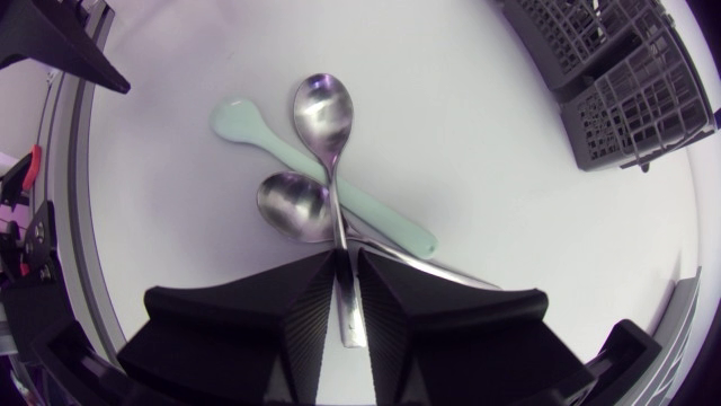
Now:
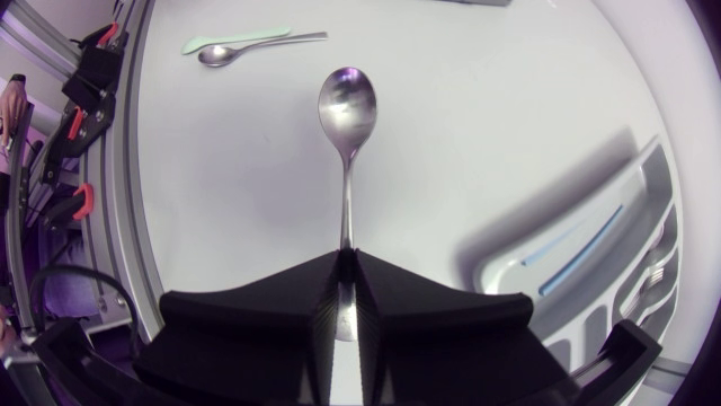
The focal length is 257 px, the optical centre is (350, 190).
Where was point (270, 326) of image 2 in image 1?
on the gripper
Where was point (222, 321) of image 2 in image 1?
on the gripper
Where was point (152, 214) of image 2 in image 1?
out of view
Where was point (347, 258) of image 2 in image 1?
on the gripper
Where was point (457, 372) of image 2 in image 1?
on the gripper
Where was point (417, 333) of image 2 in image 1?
on the gripper
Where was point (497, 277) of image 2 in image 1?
out of view
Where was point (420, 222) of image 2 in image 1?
out of view
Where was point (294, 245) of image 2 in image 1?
out of view
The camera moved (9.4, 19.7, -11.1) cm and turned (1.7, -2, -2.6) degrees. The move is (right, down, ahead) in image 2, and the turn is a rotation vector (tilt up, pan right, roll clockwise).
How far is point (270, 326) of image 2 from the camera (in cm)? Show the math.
Match in image 1: it moves with the camera, so can't triangulate
Estimated depth ≈ 3.6 cm
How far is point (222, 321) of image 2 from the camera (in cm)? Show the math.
Match in image 1: it moves with the camera, so can't triangulate
Estimated depth ≈ 3.6 cm
